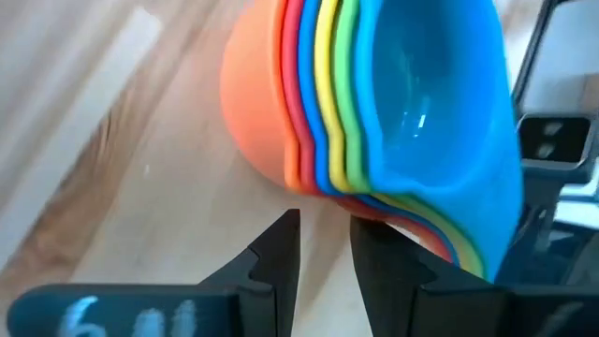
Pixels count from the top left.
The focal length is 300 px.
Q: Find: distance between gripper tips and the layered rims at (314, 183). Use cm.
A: Something like 4.3 centimetres.
